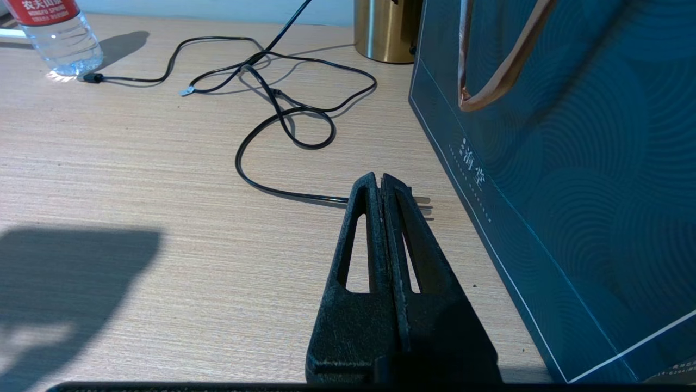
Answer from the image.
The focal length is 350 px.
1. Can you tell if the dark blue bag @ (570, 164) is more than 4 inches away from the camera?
yes
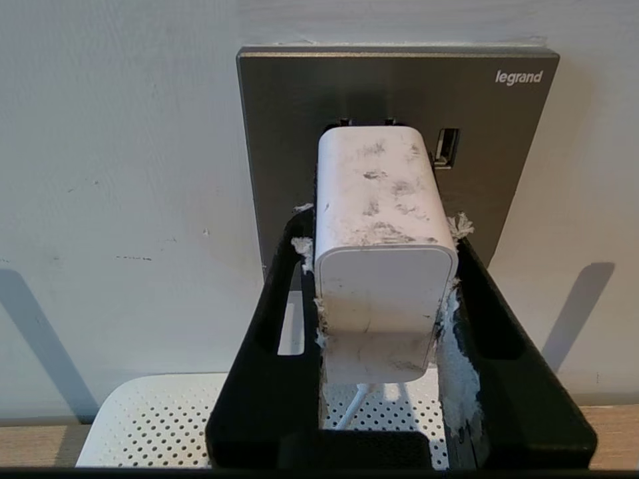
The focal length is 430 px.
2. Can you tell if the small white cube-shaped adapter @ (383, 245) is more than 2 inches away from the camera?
yes
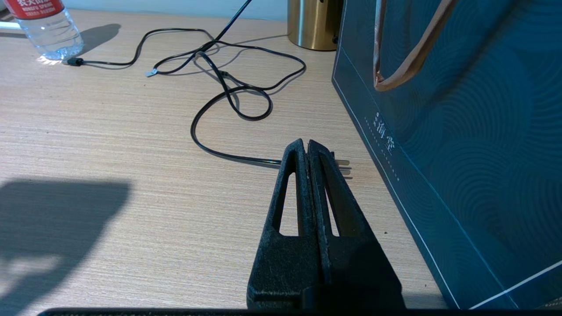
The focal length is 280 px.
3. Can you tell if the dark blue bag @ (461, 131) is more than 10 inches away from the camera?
no
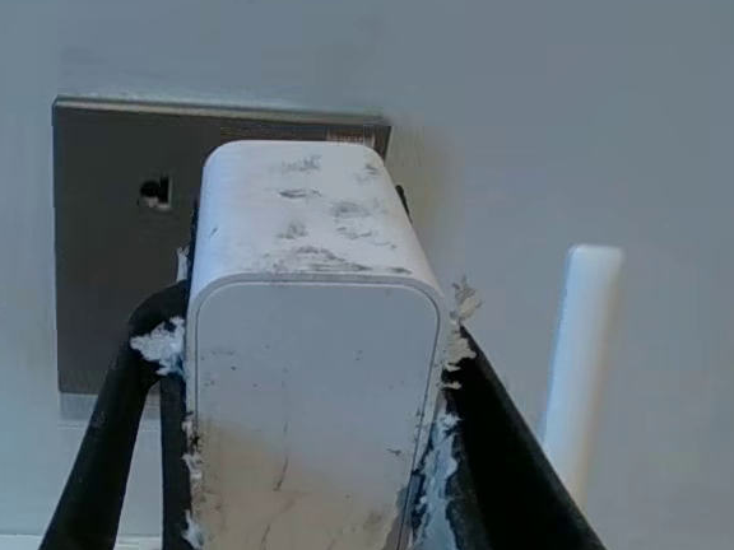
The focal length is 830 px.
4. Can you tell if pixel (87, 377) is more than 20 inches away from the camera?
no
